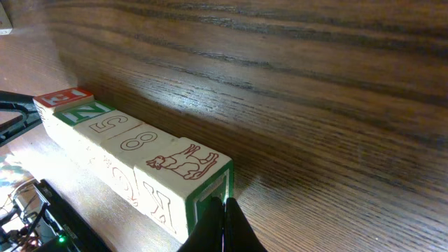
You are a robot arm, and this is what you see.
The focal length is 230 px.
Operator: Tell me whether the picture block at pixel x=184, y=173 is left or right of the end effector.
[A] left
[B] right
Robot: A
